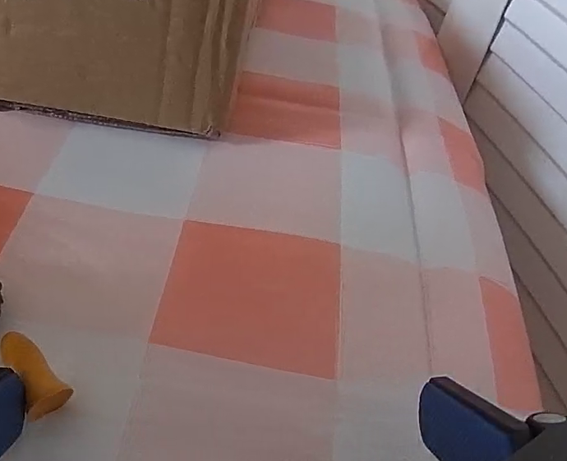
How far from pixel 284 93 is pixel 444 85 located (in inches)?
4.28

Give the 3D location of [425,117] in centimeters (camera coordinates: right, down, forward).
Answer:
(7.2, -5.6, 30.1)

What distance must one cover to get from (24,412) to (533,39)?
34.3cm

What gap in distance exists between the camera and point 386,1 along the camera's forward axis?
420 millimetres

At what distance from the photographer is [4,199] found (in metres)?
0.203

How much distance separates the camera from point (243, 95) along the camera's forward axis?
278 millimetres

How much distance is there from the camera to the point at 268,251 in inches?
8.19

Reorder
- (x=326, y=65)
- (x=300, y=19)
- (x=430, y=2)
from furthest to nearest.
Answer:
(x=430, y=2) > (x=300, y=19) > (x=326, y=65)

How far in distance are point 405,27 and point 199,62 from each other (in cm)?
21.6

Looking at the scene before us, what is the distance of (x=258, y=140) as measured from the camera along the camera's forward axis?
254mm

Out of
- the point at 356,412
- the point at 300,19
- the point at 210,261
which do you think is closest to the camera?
the point at 356,412

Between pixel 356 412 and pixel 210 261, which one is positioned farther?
pixel 210 261

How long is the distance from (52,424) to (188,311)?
0.055 metres

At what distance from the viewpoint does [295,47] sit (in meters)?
0.329

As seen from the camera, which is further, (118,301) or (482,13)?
(482,13)

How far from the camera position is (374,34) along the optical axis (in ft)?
1.208

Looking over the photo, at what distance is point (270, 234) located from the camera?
21.5 centimetres

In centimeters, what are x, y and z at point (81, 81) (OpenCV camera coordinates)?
(-7.8, -5.9, 22.6)

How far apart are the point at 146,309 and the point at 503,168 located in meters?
0.283

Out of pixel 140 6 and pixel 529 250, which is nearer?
pixel 140 6

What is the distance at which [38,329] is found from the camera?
0.546 ft

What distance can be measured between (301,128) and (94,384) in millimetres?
152

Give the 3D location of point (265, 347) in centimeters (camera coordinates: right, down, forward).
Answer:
(-0.5, 3.4, 18.0)
